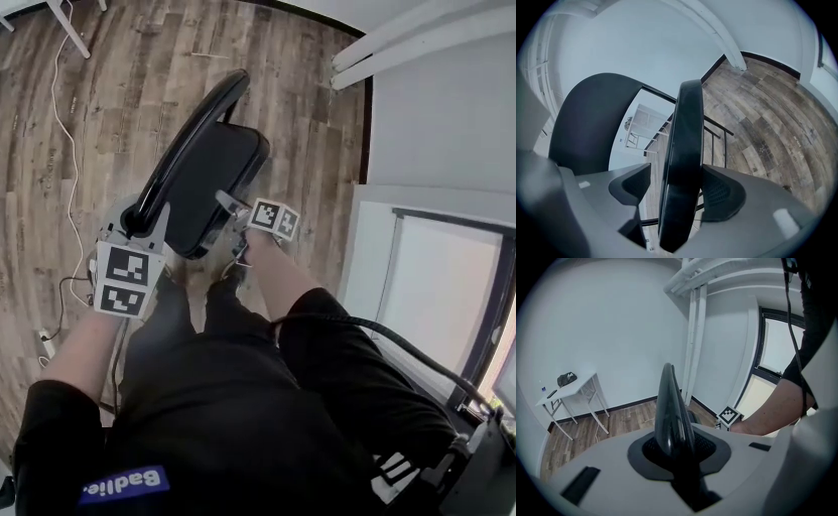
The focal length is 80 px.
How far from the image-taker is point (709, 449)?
0.205 feet

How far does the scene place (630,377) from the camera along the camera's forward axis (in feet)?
3.689

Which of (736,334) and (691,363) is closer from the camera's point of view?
(736,334)

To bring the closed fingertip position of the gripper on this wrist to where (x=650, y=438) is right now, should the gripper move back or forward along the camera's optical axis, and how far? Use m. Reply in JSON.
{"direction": "back", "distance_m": 0.038}

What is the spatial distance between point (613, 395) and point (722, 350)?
182.7 cm

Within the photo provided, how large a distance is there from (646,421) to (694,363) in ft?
3.762

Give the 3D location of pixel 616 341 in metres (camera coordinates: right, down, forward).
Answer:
(-0.855, -0.644, 0.804)

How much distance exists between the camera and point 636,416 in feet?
3.770

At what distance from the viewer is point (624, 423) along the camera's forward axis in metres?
0.971

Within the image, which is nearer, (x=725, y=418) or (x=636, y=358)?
(x=725, y=418)

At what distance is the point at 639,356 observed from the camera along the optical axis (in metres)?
1.077

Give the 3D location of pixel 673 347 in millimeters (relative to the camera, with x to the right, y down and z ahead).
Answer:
(-75, -727, 1318)

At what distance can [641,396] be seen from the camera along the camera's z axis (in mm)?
1377

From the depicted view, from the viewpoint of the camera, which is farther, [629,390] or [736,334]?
[629,390]

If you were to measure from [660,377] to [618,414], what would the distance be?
40.89 inches

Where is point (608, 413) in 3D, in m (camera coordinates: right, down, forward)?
(-1.180, 0.460, 1.000)

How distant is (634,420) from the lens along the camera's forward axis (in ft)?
3.492

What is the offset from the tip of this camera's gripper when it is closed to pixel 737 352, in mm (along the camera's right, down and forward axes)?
(714, -466, 624)

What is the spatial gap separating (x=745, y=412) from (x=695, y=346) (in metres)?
1.367

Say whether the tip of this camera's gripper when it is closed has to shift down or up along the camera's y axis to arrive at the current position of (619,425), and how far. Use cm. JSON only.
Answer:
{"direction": "down", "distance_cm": 53.6}

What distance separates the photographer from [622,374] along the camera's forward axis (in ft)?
3.412

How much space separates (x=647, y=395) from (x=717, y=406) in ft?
4.222

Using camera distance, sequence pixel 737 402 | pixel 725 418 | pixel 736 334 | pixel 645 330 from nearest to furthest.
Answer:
pixel 725 418
pixel 736 334
pixel 645 330
pixel 737 402

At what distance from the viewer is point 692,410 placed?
1375mm

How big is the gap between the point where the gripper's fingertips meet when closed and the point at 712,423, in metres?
1.268

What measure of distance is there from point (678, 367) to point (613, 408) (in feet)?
4.945

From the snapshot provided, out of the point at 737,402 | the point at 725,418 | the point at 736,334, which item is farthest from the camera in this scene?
the point at 737,402
